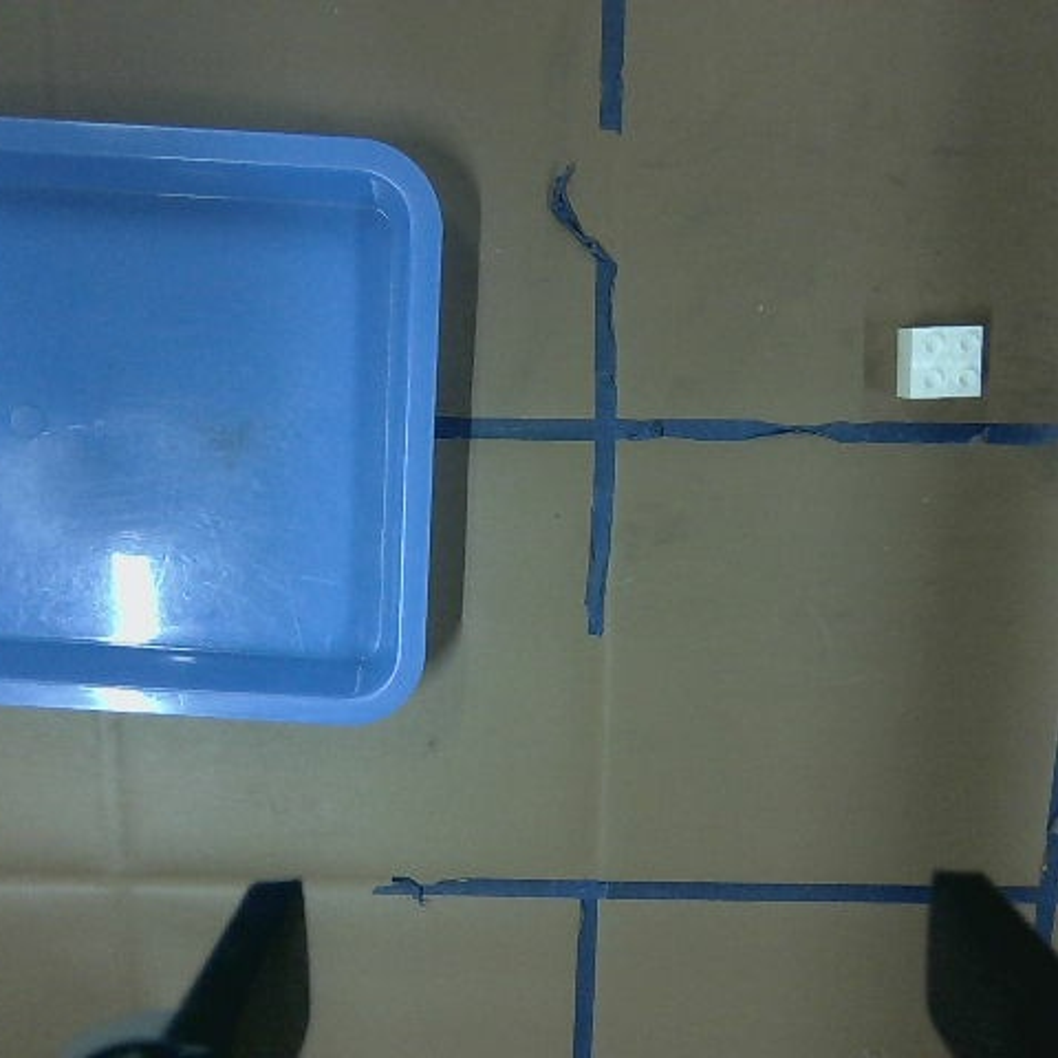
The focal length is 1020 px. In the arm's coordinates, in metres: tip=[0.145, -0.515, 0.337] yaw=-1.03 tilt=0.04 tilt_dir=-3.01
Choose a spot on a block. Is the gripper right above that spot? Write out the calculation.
Block: pixel (940, 358)
Spot straight below the gripper: (574, 556)
Error right in the image: about 0.165 m
Error up in the image: about 0.092 m
Image right, in the arm's axes = (cos(yaw), sin(yaw)) = (cos(-1.03), sin(-1.03)) = (0.515, -0.857)
Image up, in the arm's axes = (-sin(yaw), cos(yaw)) = (0.857, 0.515)
Move = error right * image right + error up * image up = 0.165 * (0.515, -0.857) + 0.092 * (0.857, 0.515) = (0.164, -0.094) m
Goal = tip + move = (0.145, -0.515) + (0.164, -0.094) = (0.309, -0.609) m
Length of the move = sqrt(0.164^2 + (-0.094)^2) = 0.189 m
Lined up (within 0.02 m)? 0.189 >= 0.02, so no
